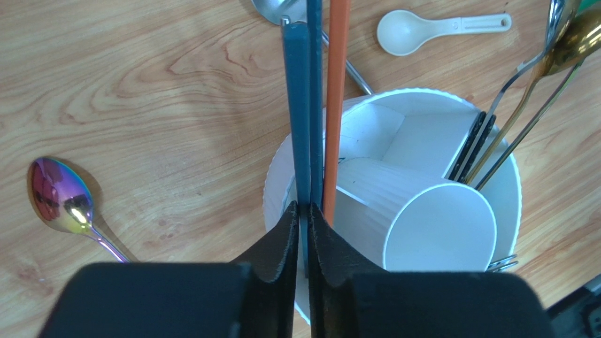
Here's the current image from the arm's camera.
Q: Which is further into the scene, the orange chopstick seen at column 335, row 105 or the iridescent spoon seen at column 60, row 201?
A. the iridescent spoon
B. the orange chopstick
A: A
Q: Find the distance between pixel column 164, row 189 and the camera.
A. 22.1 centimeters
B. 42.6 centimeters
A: A
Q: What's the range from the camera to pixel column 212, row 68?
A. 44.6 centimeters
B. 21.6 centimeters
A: B
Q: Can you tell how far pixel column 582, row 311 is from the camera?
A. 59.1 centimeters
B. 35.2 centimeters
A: B
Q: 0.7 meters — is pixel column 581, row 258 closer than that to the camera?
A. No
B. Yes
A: B
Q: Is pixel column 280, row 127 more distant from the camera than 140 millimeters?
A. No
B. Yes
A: B
